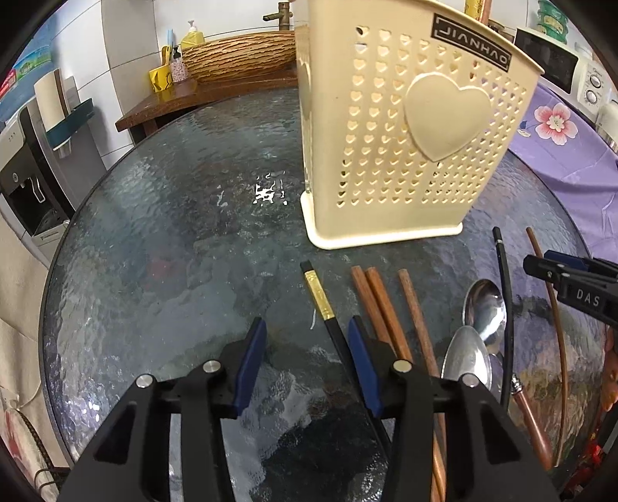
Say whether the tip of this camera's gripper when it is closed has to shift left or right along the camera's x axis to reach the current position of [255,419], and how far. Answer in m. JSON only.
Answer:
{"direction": "left", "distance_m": 0.027}

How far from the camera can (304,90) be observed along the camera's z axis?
9.5cm

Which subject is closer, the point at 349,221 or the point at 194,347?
the point at 194,347

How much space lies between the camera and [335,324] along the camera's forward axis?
0.129 m

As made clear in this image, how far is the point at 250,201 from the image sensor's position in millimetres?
194

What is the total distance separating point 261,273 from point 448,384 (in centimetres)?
12.4

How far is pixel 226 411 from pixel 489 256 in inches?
8.50

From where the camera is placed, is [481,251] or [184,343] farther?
[481,251]

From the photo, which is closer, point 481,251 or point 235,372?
point 235,372

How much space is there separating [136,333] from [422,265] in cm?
20.8

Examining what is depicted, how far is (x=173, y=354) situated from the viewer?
0.119 metres

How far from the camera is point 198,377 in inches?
2.58

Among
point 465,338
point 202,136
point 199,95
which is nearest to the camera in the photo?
point 465,338

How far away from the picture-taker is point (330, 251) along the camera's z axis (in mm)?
163

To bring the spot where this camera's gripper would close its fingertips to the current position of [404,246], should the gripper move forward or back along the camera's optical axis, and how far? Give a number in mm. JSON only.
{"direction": "forward", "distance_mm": 36}

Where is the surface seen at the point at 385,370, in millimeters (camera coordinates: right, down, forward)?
(26, 38, 72)

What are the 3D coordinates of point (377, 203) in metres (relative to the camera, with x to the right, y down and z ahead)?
(0.042, -0.035, 0.136)

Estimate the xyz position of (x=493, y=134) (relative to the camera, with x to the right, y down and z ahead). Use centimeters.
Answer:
(10.8, -7.4, 9.2)

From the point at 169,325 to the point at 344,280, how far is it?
4.66 inches

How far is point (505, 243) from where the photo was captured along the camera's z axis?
6.79 inches

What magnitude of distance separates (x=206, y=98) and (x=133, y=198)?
18.28 inches

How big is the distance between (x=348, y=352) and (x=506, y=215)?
242 millimetres

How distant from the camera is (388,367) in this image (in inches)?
2.91

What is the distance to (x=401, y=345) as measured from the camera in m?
0.118

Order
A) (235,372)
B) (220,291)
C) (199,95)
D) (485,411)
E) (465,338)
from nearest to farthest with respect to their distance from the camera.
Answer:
(485,411) → (235,372) → (465,338) → (220,291) → (199,95)

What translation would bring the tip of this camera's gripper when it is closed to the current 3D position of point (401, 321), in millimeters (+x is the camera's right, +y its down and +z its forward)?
(57, 2, 3)

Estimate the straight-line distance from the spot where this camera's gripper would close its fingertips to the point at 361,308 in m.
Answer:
0.034
